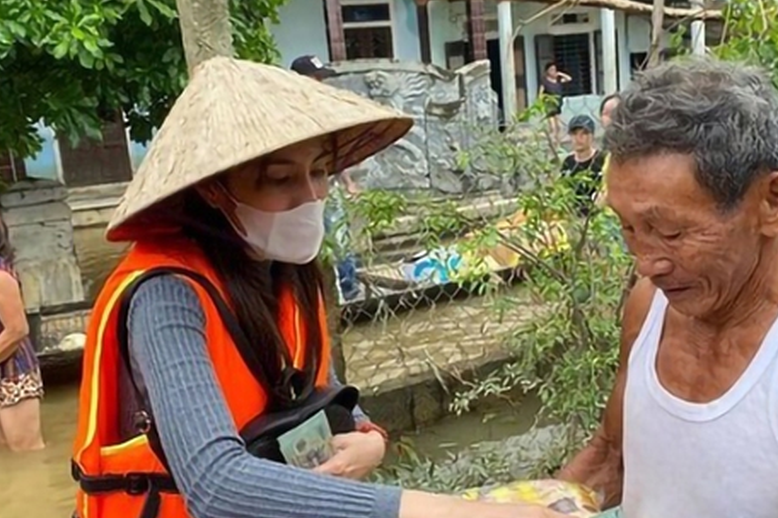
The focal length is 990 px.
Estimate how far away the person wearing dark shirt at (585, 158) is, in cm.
326.0
